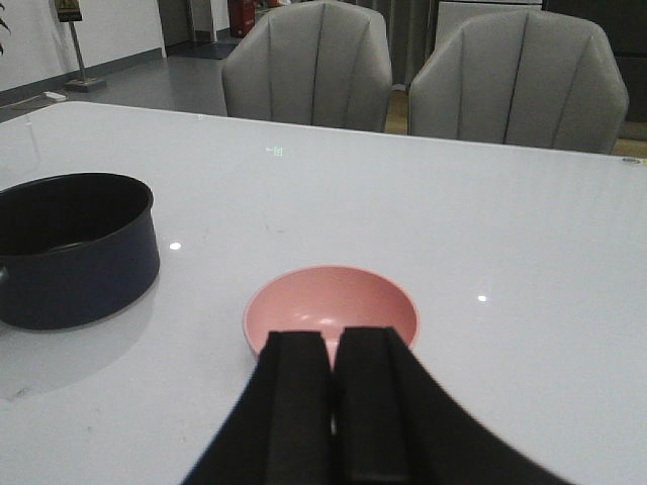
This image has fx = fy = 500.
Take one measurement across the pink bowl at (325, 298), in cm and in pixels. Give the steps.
Real size: about 13.1 cm
Edge pixels: (245, 314), (417, 314)
Apparent size = 417 - 245 = 172 px
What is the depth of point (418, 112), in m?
1.213
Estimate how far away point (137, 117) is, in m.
1.003
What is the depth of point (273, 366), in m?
0.099
